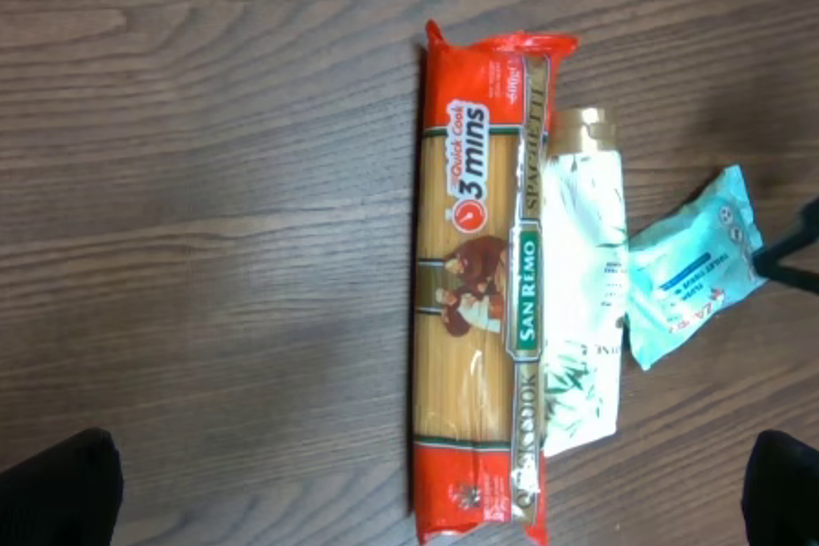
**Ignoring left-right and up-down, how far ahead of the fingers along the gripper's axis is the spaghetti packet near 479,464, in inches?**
About 7.1 inches

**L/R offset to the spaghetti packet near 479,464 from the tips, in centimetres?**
Right: 3.3 centimetres

